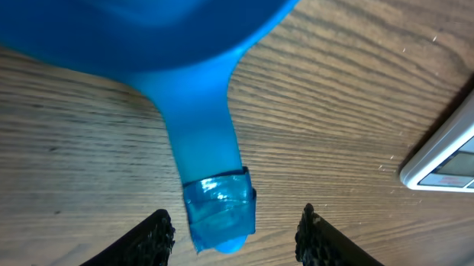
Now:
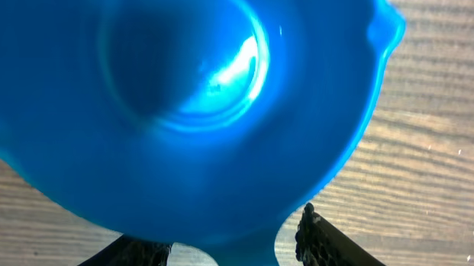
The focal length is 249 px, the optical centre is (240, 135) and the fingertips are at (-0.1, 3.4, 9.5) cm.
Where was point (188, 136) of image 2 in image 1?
out of view
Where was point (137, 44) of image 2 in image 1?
out of view
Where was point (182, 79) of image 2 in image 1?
out of view
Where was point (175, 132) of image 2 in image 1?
out of view
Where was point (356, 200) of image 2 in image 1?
[307, 94]
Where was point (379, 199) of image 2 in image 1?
[329, 95]
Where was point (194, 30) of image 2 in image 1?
out of view
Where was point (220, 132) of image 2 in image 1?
out of view
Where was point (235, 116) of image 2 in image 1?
out of view
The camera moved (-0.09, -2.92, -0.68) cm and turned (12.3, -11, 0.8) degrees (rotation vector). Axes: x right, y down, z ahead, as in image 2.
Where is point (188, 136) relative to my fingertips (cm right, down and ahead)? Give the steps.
In image 1: out of view, so can't triangulate
Depth by eye: about 9.9 cm
Right of the camera = (x - centre x) * depth / focal length = (188 - 240) * 9.9 / 249 = -2.1 cm
Down from the camera = (y - centre y) * depth / focal length = (136 - 135) * 9.9 / 249 = 0.0 cm
Offset = (right, down, depth) - fingertips = (-2.1, 0.0, 9.9) - (-0.1, 3.4, 9.5) = (-2.0, -3.4, 0.4) cm
Between the fingers? no
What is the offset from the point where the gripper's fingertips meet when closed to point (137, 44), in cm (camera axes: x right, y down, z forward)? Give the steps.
In image 1: out of view, so can't triangulate
Depth by eye: about 9.1 cm
Right of the camera = (x - centre x) * depth / focal length = (137 - 240) * 9.1 / 249 = -3.8 cm
Down from the camera = (y - centre y) * depth / focal length = (44 - 135) * 9.1 / 249 = -3.3 cm
Offset = (right, down, depth) - fingertips = (-3.8, -3.3, 9.1) - (-0.1, 3.4, 9.5) = (-3.7, -6.7, -0.4) cm
Between the fingers? no
